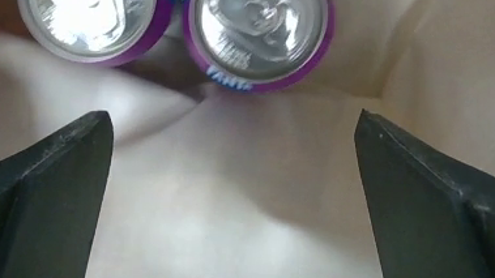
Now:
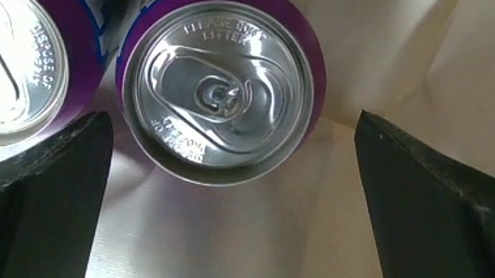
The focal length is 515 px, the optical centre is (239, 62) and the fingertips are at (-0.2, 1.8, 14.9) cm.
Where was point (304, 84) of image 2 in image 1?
[320, 7]
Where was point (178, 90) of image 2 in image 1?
[230, 11]
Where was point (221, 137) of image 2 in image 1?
[261, 48]
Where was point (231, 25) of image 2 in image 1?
out of view
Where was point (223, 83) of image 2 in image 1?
[262, 6]
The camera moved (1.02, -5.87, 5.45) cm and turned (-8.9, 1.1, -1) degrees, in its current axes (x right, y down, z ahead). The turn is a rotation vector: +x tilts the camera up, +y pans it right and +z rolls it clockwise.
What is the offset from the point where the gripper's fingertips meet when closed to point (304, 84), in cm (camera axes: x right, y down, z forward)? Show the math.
Same point in image 1: (320, 7)
Lens distortion: small
Without the rotation = (320, 7) rotated by (8.9, -1.1, 1) degrees = (314, -74)
Parallax in y = -74 - 84 = -158 px
Pixels from centre = -74 - 62 = -136 px
Depth = (focal length * move down - pixels from centre * move ahead) / parallax = (515 * (-5.87) - (-136) * 5.45) / (-158) = (-3023.05 - (-741.2)) / (-158) = -2281.85 / (-158) = 14.4 cm
Right of the camera = (x - centre x) * depth / focal length = (304 - 239) * 14.4 / 515 = 1.8 cm
Down from the camera = (y - centre y) * depth / focal length = (84 - 62) * 14.4 / 515 = 0.6 cm
Offset = (right, down, depth) - fingertips = (1.8, 0.6, 14.4) - (-0.2, 1.8, 14.9) = (2.0, -1.2, -0.5) cm
Between the fingers? maybe
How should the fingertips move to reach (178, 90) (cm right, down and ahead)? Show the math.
Same point in image 1: (230, 11)
Lens distortion: small
Without the rotation = (230, 11) rotated by (8.9, -1.1, 1) degrees = (221, -72)
Parallax in y = -72 - 90 = -162 px
Pixels from centre = -72 - 62 = -134 px
Depth = (focal length * move down - pixels from centre * move ahead) / parallax = (515 * (-5.87) - (-134) * 5.45) / (-162) = (-3023.05 - (-730.3)) / (-162) = -2292.75 / (-162) = 14.2 cm
Right of the camera = (x - centre x) * depth / focal length = (178 - 239) * 14.2 / 515 = -1.7 cm
Down from the camera = (y - centre y) * depth / focal length = (90 - 62) * 14.2 / 515 = 0.8 cm
Offset = (right, down, depth) - fingertips = (-1.7, 0.8, 14.2) - (-0.2, 1.8, 14.9) = (-1.5, -1.0, -0.7) cm
Between the fingers? maybe
